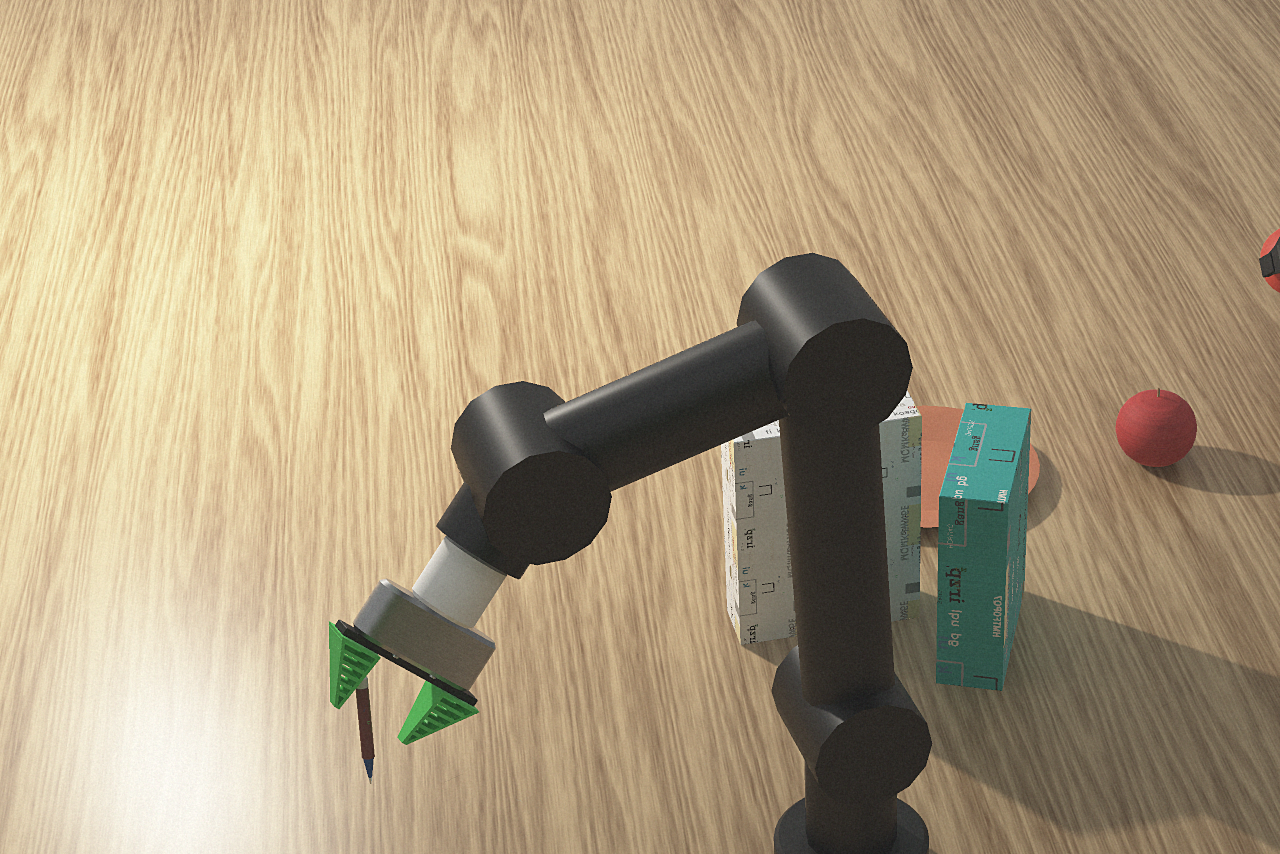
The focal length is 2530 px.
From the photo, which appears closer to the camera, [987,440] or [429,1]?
[987,440]

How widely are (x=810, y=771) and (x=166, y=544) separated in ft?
2.670

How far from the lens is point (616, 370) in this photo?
9.068 feet

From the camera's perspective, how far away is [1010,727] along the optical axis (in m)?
2.208

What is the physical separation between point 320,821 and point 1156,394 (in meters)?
0.947

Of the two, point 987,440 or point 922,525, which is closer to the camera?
point 987,440

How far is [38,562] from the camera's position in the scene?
2.500 m

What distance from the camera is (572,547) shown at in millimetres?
1834

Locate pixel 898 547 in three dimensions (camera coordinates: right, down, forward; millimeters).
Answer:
(235, 110, 2305)

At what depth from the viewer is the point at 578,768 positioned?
218.9 centimetres

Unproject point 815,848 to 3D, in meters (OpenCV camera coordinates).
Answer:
(0.141, 0.338, 2.029)

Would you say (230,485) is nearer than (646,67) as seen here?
Yes

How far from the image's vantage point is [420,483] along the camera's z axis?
8.494 feet

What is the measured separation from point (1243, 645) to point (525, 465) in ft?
2.697

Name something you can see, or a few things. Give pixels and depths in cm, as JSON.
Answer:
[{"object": "pen", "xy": [365, 726], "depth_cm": 184.9}]

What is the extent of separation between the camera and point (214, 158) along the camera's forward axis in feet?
10.744

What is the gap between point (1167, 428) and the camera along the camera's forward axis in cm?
250.2

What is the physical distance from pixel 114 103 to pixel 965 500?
169.7 centimetres
